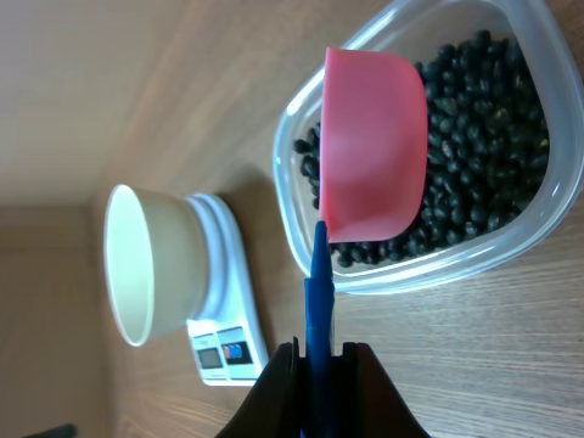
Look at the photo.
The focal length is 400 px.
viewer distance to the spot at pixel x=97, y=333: 1.074 meters
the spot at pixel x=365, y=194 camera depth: 0.126 meters
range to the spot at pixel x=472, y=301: 0.221 meters
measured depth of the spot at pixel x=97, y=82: 0.649 meters
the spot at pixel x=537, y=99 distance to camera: 0.157 meters
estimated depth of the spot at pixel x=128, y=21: 0.540 meters
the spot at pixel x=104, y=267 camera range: 0.995 meters
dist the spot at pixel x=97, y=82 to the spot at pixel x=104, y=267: 0.503 meters
